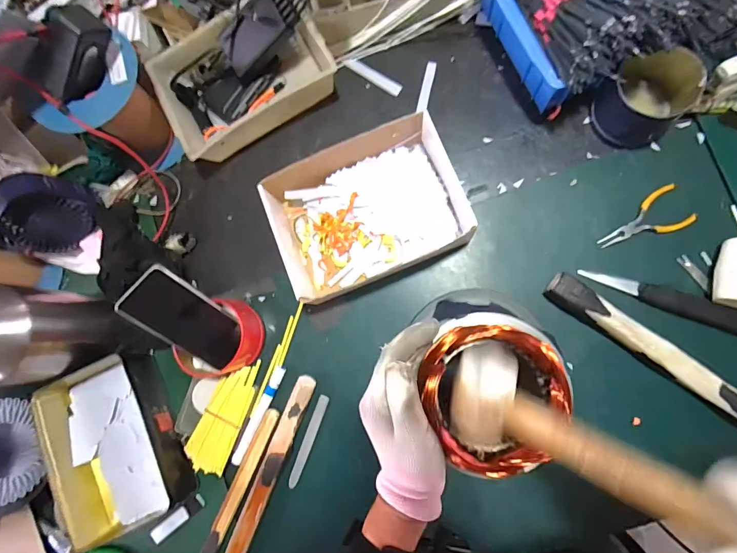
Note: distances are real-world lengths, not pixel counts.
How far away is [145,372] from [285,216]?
296 millimetres

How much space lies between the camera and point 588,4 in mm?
448

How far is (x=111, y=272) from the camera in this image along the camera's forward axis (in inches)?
21.99

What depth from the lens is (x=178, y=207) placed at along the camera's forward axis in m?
0.610

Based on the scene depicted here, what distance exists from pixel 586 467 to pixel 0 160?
0.805 m

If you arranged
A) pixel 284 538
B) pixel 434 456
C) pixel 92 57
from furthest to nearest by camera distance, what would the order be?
1. pixel 284 538
2. pixel 92 57
3. pixel 434 456

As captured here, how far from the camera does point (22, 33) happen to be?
422 millimetres

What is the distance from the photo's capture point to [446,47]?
0.583 m

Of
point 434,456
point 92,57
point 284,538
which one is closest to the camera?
point 434,456

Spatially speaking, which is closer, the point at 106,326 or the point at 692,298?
the point at 692,298

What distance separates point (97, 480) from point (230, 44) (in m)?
0.653

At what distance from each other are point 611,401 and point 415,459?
34.5 centimetres

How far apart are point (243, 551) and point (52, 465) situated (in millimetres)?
276

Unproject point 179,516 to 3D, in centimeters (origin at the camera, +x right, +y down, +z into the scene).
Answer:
(-26.6, 33.8, 54.8)

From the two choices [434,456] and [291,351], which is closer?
[434,456]

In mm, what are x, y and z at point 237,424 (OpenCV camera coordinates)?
(-182, 205, 542)

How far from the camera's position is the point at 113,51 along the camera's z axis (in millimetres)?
502

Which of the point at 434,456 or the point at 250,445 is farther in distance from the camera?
the point at 250,445

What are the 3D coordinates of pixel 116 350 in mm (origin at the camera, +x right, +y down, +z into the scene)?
(-369, 109, 572)

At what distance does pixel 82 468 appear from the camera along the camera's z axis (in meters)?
0.549

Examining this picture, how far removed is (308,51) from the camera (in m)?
0.610

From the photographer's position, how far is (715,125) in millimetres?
514

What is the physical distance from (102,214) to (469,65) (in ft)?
1.951
